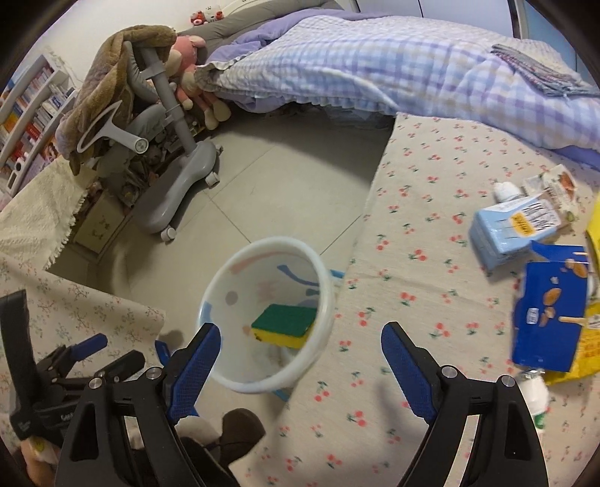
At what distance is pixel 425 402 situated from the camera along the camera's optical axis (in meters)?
0.061

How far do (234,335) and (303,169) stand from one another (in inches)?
26.60

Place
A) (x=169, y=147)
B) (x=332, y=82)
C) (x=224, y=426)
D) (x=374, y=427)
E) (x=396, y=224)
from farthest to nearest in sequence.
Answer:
(x=169, y=147)
(x=332, y=82)
(x=224, y=426)
(x=396, y=224)
(x=374, y=427)

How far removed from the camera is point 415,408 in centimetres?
6.7

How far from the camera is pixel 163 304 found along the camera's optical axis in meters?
0.744

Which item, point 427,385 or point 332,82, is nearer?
point 427,385

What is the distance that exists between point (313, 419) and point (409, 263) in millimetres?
167

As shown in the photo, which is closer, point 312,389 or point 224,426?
point 312,389

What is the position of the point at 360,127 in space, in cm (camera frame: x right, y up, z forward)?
(24.2, 56.3, 81.1)

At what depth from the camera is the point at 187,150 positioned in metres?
0.992

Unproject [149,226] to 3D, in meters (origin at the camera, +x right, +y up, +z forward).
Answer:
(-0.683, 0.168, 0.860)

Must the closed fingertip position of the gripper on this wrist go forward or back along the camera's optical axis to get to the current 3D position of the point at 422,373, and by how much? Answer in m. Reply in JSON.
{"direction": "back", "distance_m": 0.060}

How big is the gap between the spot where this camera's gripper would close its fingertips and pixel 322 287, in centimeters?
8.8

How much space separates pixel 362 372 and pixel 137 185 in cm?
165.9

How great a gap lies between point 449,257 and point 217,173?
108.4 cm

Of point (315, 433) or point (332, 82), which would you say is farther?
point (332, 82)

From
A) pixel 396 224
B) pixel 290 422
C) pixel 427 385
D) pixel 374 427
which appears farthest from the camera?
pixel 396 224

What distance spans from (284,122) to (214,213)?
0.622 metres

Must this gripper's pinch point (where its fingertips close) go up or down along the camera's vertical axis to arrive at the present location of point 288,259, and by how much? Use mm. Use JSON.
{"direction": "up", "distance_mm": 42}

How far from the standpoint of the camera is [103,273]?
1.077 m

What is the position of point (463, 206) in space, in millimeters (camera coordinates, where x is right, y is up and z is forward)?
(176, 63, 203)

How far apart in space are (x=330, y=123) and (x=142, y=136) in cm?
80.1

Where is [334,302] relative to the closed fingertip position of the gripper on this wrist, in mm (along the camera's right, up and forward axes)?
(29, 0, 83)

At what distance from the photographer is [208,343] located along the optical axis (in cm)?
9.5

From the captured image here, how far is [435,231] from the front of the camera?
20.5 centimetres

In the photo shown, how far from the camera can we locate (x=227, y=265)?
305 millimetres

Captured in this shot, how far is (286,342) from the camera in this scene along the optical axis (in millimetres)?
317
